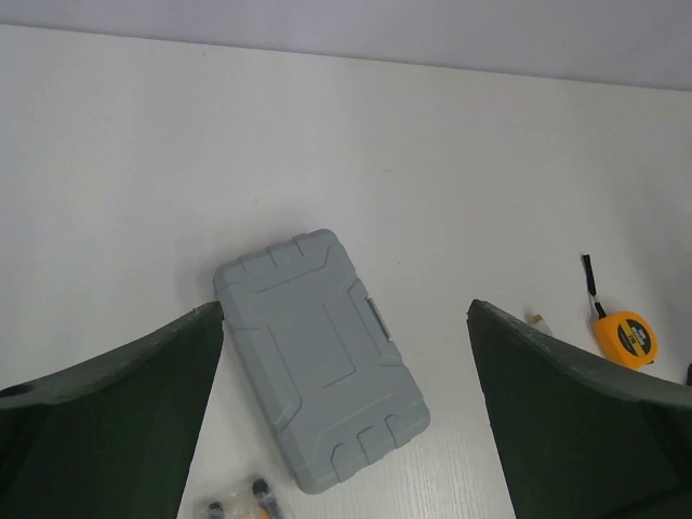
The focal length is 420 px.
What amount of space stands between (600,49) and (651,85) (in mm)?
152

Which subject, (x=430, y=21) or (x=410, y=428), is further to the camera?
(x=430, y=21)

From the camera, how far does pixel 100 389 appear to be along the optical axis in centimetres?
7.8

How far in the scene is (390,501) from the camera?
1.121ft

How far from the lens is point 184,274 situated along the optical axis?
382mm

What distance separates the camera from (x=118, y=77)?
1.469 ft

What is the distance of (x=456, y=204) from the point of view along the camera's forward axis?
1.571 ft

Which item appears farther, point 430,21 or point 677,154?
point 677,154

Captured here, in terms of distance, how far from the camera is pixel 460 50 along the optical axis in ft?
1.768

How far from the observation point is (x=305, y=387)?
32.8 cm

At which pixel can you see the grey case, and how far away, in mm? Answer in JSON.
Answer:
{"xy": [319, 357], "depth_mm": 341}

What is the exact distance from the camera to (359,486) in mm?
343

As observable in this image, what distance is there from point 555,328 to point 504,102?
1.011 feet

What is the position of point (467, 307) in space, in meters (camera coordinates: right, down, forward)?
(0.124, 0.050, 0.428)

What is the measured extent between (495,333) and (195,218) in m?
0.342

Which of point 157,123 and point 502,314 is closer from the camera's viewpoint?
point 502,314

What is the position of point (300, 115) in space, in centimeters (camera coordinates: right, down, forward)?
(-5.0, -16.1, 48.0)

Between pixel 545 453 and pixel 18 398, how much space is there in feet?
0.337
